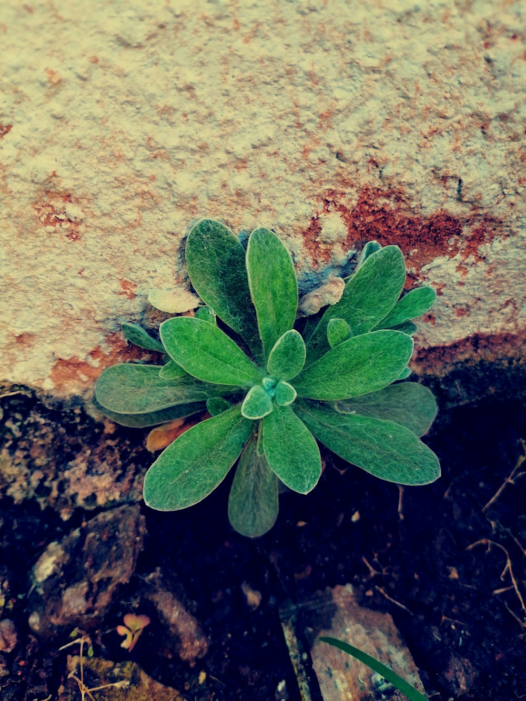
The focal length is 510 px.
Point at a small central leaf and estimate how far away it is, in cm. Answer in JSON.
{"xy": [208, 352], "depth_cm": 17.8}
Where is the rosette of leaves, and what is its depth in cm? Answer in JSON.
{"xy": [277, 379], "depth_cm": 18.6}
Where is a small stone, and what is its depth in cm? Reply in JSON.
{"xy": [85, 572], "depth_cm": 18.5}
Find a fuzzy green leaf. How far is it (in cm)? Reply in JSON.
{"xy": [372, 444], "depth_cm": 18.1}
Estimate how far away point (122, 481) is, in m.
0.205
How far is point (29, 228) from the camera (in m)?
0.168
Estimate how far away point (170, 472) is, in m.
0.177
